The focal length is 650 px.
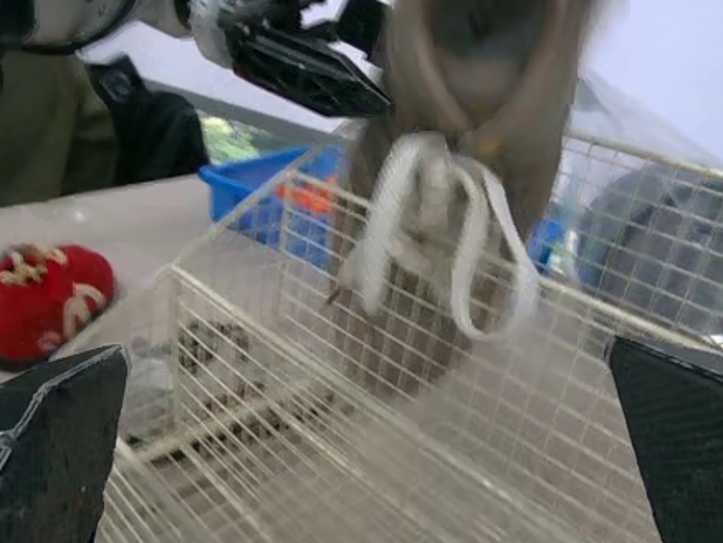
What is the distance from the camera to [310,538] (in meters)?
0.329

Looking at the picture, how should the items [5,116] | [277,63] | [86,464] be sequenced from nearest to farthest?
[86,464], [277,63], [5,116]

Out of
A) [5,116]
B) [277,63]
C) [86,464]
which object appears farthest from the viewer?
[5,116]

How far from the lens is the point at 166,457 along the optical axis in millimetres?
375

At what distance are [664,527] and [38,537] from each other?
7.8 centimetres

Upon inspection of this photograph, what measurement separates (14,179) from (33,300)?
0.495 metres

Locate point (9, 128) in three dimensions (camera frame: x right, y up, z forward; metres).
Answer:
(-0.463, 0.188, 0.820)

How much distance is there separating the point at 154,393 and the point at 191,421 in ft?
0.089

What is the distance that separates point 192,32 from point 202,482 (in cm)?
24.2

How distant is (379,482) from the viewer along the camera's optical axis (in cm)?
37.3

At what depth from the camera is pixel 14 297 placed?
421 millimetres

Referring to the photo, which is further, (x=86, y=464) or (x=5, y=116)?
(x=5, y=116)

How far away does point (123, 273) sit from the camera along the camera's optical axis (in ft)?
1.858

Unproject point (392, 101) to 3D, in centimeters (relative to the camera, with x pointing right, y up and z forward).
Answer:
(1.2, 6.5, 25.5)

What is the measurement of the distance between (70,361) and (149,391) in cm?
30.2

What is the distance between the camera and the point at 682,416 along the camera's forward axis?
83mm

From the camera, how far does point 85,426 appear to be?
0.081 metres

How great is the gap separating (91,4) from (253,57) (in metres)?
0.085

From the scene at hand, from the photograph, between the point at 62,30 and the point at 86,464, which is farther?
the point at 62,30

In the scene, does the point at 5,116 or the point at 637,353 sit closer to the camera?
the point at 637,353

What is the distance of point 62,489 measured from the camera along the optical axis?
0.241 feet

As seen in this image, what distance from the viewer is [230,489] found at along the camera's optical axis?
0.355 metres

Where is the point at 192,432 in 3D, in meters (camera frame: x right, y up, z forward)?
(-0.100, -0.095, 0.372)
